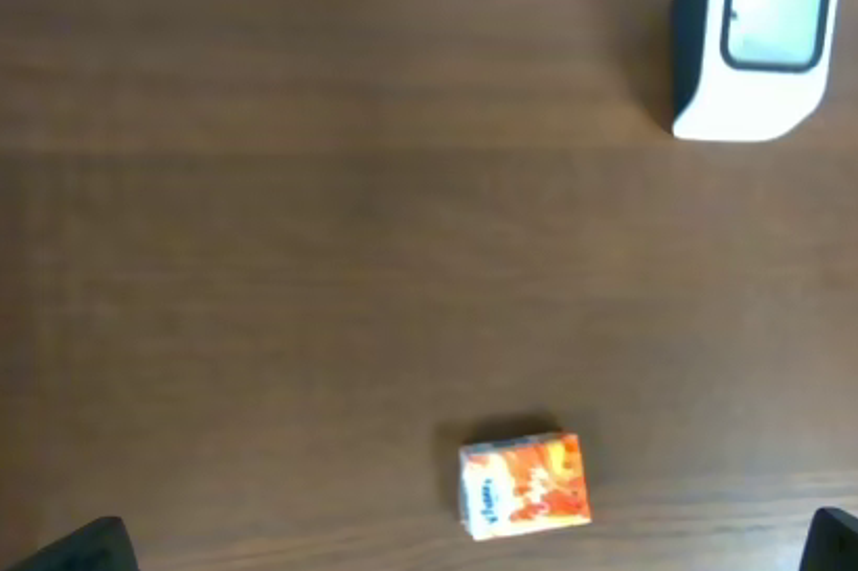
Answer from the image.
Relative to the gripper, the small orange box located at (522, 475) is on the right.
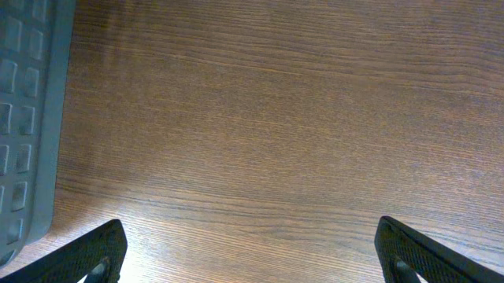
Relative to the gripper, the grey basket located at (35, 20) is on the left.
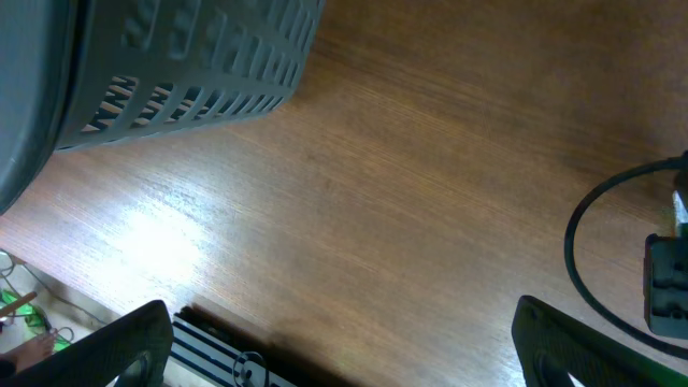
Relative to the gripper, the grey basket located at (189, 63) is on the left.
